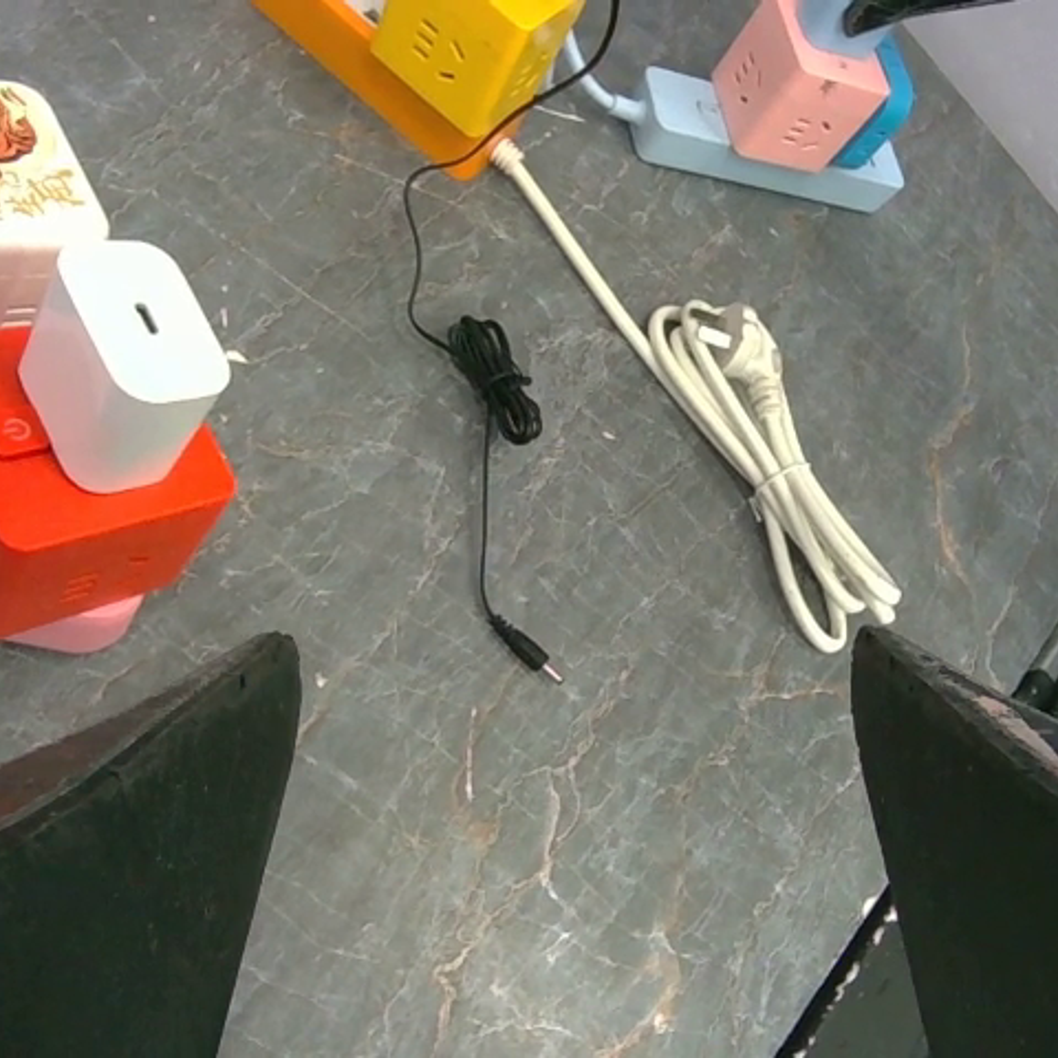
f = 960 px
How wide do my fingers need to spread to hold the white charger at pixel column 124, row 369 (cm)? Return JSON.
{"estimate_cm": 4.7}
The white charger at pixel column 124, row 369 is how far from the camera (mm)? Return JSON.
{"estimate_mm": 201}
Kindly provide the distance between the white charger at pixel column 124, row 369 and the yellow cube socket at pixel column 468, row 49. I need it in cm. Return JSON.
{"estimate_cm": 24.4}
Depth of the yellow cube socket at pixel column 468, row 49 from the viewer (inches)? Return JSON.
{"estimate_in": 14.9}
